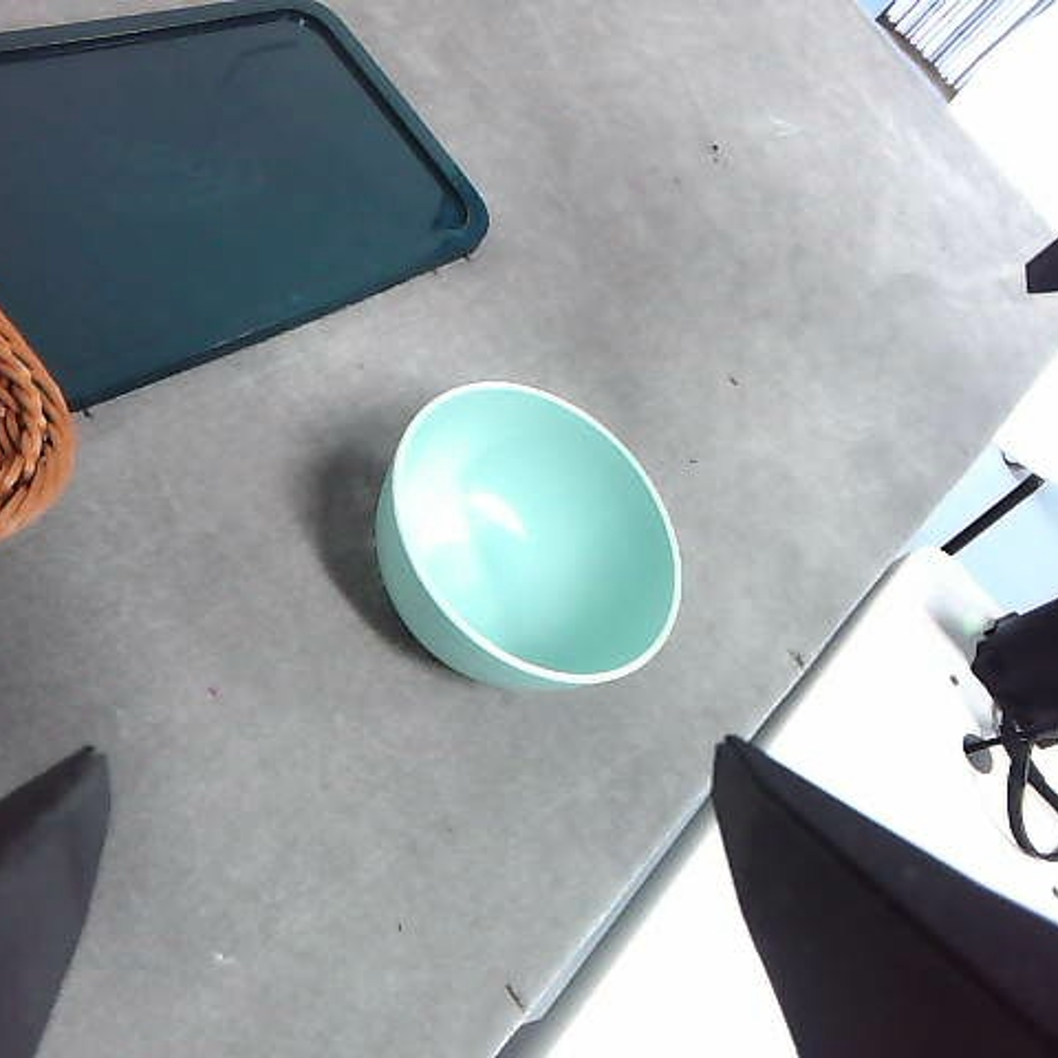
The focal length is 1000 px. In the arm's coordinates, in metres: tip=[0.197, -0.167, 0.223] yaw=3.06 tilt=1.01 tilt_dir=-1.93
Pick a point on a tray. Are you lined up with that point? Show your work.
Tray: at (137, 186)
Where the gripper would land, going straight down: (134, 1017)
Gap right in the image ≈ -0.048 m
Gap up in the image ≈ 0.302 m
Image right, in the arm's axes = (cos(yaw), sin(yaw)) = (cos(3.06), sin(3.06)) = (-0.997, 0.082)
Image up, in the arm's axes = (-sin(yaw), cos(yaw)) = (-0.082, -0.997)
Move = gap right × image right + gap up × image up = -0.048 × (-0.997, 0.082) + 0.302 × (-0.082, -0.997) = (0.023, -0.305) m
New position = tip + move = (0.197, -0.167) + (0.023, -0.305) = (0.220, -0.472) m
Length of the move = √(0.023² + (-0.305)²) = 0.306 m
Lined up (within 0.02 m)? 0.306 ≥ 0.02, so no
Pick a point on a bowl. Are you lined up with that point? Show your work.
Bowl: at (532, 536)
Where the gripper would land, going straight down: (134, 1017)
Gap right in the image ≈ 0.133 m
Gap up in the image ≈ 0.185 m
Image right, in the arm's axes = (cos(yaw), sin(yaw)) = (cos(3.06), sin(3.06)) = (-0.997, 0.082)
Image up, in the arm's axes = (-sin(yaw), cos(yaw)) = (-0.082, -0.997)
Move = gap right × image right + gap up × image up = 0.133 × (-0.997, 0.082) + 0.185 × (-0.082, -0.997) = (-0.148, -0.174) m
New position = tip + move = (0.197, -0.167) + (-0.148, -0.174) = (0.049, -0.341) m
Length of the move = √((-0.148)² + (-0.174)²) = 0.228 m
Lined up (within 0.02 m)? 0.228 ≥ 0.02, so no
